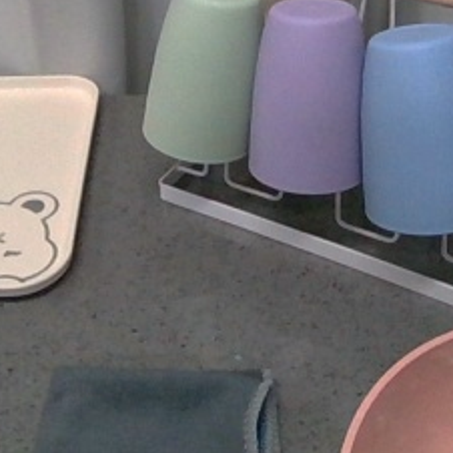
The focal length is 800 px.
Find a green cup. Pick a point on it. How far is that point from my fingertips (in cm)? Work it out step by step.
Where the fingertips would meet: pixel (273, 293), depth ≈ 10.0 cm
Green cup: pixel (207, 45), depth ≈ 48.8 cm
Forward = object depth - fingertip depth = 48.8 - 10.0 = 38.8 cm
Right of the fingertips ≈ -1.0 cm
Down from the fingertips ≈ -6.5 cm
Total distance = √(forward² + right² + down²) = √(38.8² + (-1.0)² + (-6.5)²) = 39.4 cm
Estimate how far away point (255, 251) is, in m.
0.533
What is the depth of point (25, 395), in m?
0.435
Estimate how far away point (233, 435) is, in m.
0.394
